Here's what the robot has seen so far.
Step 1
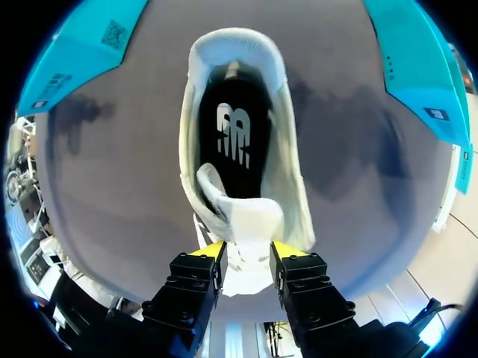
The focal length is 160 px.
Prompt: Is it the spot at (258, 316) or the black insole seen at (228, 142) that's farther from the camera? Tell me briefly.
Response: The spot at (258, 316) is further away.

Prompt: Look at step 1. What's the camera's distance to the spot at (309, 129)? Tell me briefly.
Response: Its depth is about 171 millimeters.

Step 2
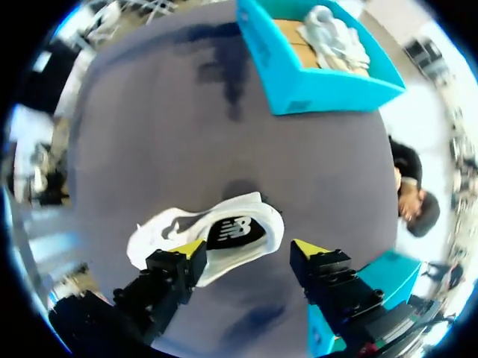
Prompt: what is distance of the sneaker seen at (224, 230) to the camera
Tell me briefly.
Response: Close to 234 millimeters.

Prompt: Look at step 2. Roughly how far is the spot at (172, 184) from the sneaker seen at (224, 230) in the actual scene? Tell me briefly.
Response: I'd say 130 millimeters.

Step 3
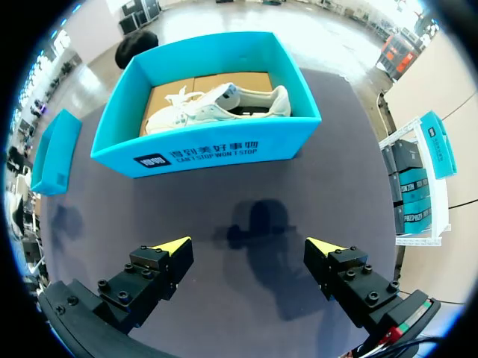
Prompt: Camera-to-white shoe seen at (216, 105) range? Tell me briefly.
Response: 200 millimeters, roughly.

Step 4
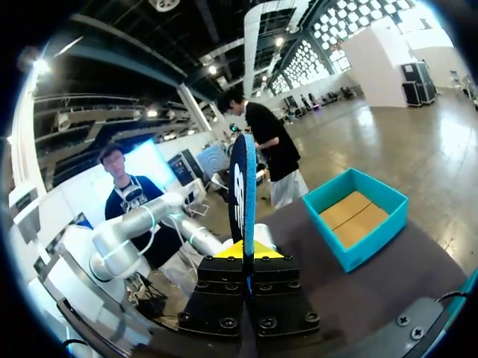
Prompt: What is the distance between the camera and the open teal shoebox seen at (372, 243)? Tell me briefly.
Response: Depth: 350 millimeters.

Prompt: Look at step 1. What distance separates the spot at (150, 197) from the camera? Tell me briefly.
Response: The depth is 190 millimeters.

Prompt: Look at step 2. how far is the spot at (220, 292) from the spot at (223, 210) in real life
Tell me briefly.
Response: Approximately 212 millimeters.

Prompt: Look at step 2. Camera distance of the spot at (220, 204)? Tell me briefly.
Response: Its depth is about 263 millimeters.

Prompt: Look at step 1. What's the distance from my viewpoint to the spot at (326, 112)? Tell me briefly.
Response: Roughly 165 millimeters.

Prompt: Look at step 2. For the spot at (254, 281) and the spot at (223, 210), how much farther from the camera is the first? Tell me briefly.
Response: The spot at (254, 281) is farther by 83 millimeters.

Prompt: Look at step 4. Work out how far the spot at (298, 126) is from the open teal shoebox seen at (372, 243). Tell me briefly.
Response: I get 6528 millimeters.

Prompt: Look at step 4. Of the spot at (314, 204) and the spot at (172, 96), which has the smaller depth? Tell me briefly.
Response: That's the spot at (314, 204).

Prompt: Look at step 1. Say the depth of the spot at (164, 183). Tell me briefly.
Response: Maybe 184 millimeters.

